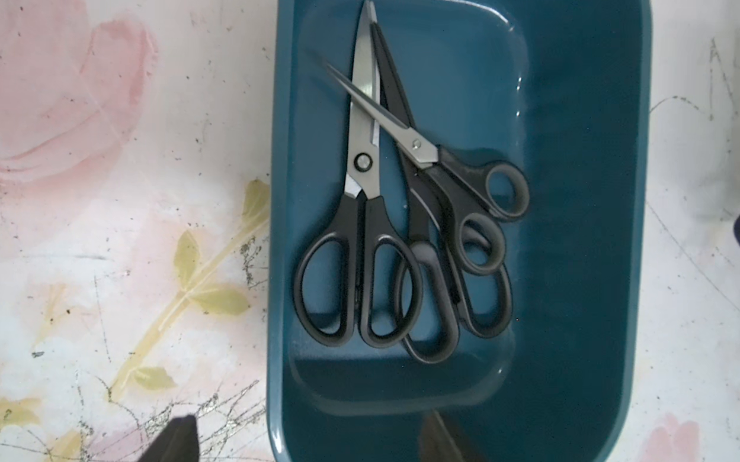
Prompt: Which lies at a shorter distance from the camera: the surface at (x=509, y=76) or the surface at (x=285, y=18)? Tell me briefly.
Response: Closer: the surface at (x=285, y=18)

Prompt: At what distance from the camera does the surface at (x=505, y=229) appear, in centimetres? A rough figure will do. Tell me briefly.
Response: 26 cm.

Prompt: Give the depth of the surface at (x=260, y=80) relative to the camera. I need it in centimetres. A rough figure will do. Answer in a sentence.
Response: It's roughly 20 cm from the lens.

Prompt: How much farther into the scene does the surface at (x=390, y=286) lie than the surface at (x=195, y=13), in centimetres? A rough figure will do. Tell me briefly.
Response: 4 cm behind.

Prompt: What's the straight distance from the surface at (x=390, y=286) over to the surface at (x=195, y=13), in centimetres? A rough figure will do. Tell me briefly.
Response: 17 cm or so.

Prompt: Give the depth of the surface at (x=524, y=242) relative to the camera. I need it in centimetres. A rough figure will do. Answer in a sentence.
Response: It's about 26 cm away.

